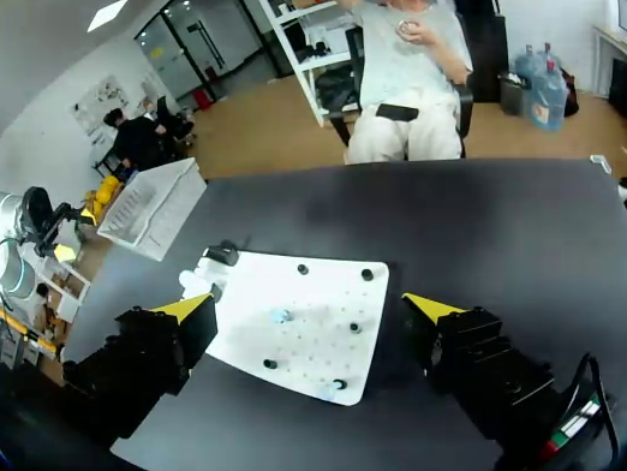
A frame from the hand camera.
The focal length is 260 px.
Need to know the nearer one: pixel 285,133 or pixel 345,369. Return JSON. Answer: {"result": "pixel 345,369"}
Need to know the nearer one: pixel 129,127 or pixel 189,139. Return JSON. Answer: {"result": "pixel 129,127"}
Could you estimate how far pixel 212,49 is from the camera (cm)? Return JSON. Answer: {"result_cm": 309}
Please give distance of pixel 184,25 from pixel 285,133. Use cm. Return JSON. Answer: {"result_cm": 323}
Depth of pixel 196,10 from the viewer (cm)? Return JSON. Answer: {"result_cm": 249}
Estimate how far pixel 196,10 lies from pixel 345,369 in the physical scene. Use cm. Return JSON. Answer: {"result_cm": 470}
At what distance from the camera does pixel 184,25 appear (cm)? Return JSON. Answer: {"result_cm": 273}
